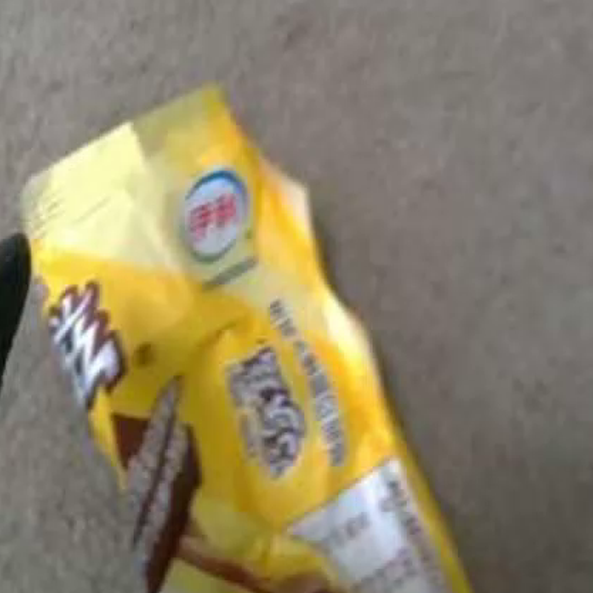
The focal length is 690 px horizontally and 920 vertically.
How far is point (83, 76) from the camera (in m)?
0.200
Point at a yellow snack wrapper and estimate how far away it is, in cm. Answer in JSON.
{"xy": [300, 572], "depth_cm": 16.0}
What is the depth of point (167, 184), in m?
0.165
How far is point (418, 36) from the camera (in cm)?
20.3
